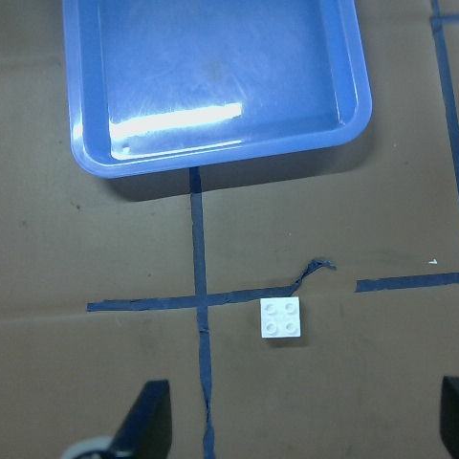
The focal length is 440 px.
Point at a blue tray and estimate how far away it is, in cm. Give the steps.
Position in the image: (180, 83)
Edges: (68, 90), (365, 72)
Apparent size = √((365 - 68)² + (90 - 72)²) = 298 px
True size ≈ 26.4 cm
Distance = focal length · true size / apparent size = 440 · 26.4 / 298 = 39.0 cm
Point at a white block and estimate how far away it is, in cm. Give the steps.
Position in the image: (280, 313)
Edges: (280, 297), (281, 336)
Apparent size = √((281 - 280)² + (336 - 297)²) = 39 px
True size ≈ 3.1 cm
Distance = focal length · true size / apparent size = 440 · 3.1 / 39 = 35.0 cm
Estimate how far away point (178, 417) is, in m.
0.370
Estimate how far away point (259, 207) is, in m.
0.399
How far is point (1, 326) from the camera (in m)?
0.391
